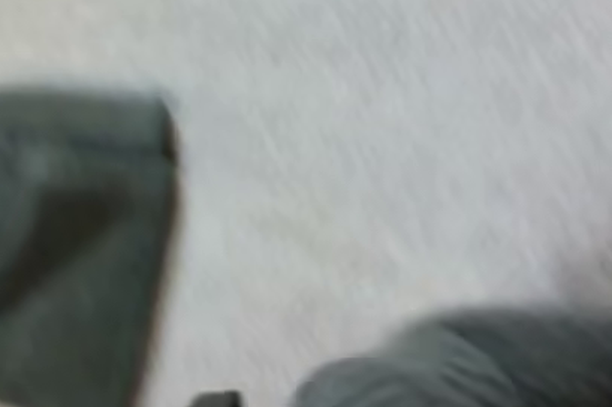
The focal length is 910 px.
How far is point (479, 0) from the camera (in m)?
0.340
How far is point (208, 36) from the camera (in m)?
0.426
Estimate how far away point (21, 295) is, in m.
0.458
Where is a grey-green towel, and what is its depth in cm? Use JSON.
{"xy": [39, 323], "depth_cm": 45.1}
